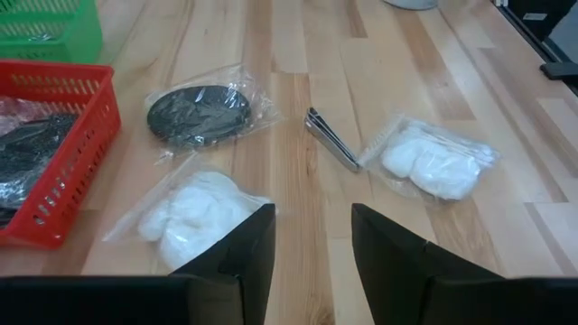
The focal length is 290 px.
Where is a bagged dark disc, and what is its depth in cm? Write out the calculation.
Pixel: (200, 116)
Endpoints: (147, 120), (251, 112)
Apparent span = √((251 − 147)² + (120 − 112)²) = 104 px
True span ≈ 10.0 cm
Distance from the camera = focal length × true span / apparent span = 290 × 10.0 / 104 = 27.9 cm
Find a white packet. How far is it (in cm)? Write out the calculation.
Pixel: (430, 162)
Endpoints: (371, 142), (477, 181)
Apparent span = √((477 − 371)² + (181 − 142)²) = 113 px
True span ≈ 9.5 cm
Distance from the camera = focal length × true span / apparent span = 290 × 9.5 / 113 = 24.4 cm
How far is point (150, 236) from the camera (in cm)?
20.1
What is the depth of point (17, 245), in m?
0.21
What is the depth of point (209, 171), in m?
0.25
